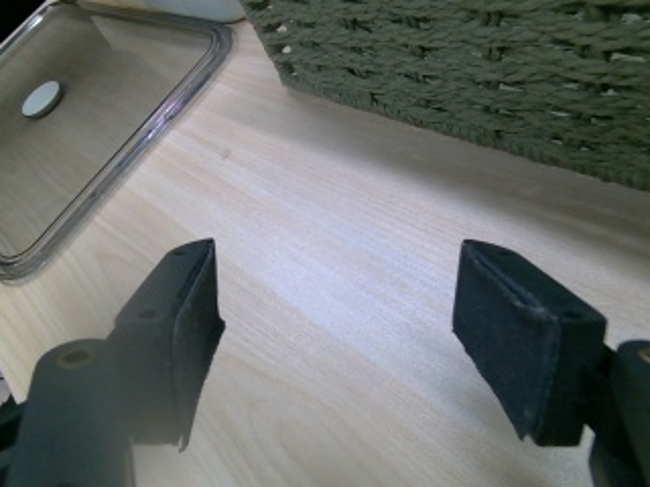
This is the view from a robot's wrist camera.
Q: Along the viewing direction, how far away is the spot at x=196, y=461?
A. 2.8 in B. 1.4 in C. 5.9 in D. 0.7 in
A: C.
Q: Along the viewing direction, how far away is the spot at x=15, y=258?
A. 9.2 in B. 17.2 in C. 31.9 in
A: A.
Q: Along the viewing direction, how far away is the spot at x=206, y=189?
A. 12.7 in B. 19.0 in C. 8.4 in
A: C.
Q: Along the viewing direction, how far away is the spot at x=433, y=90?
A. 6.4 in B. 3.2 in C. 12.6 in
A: A.
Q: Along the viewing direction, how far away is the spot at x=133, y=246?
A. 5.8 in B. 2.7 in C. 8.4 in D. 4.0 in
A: C.
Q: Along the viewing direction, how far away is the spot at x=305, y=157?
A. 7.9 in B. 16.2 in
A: A.
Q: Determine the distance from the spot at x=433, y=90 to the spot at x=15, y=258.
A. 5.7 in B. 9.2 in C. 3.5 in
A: B.
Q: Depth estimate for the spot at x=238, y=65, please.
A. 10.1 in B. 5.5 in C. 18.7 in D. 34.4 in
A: A.
